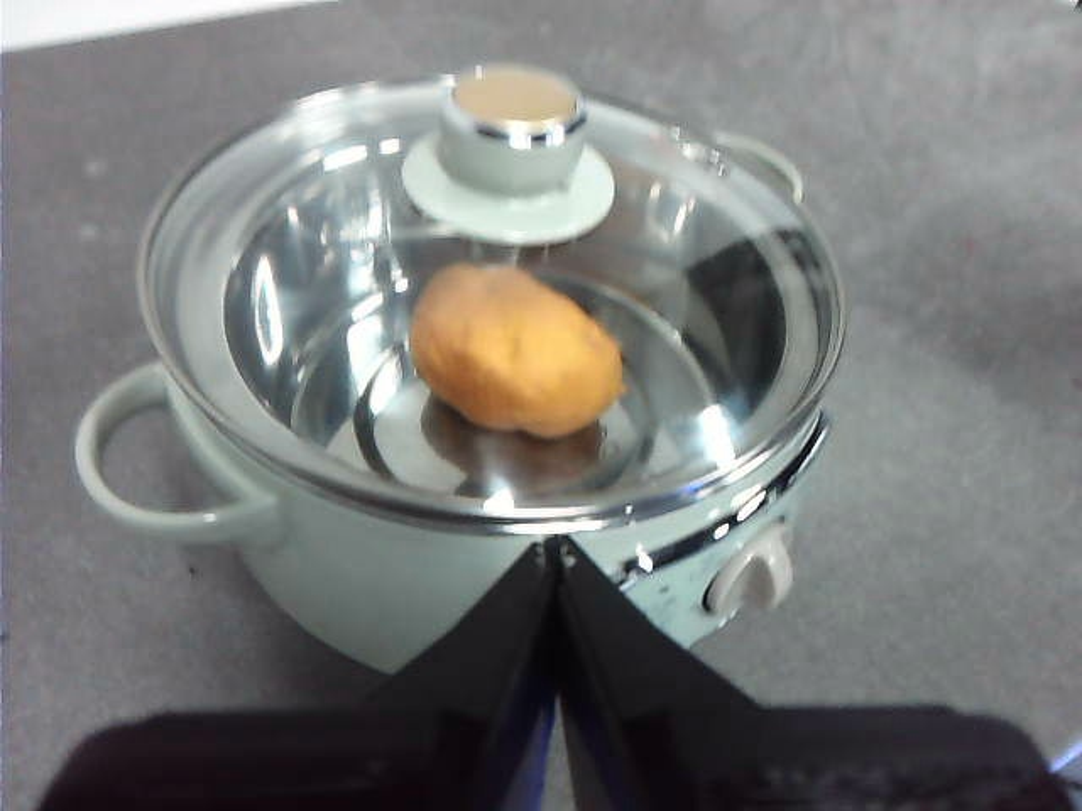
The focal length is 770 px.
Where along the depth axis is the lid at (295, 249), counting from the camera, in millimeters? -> About 318 millimeters from the camera.
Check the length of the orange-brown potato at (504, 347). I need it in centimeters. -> Approximately 9.5 centimeters.
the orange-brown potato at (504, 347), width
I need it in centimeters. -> I'd say 6.5 centimeters.
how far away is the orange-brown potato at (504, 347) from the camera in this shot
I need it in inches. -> The depth is 12.0 inches.
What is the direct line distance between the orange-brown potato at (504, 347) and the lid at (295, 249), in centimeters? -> Best guess: 9.7 centimeters.
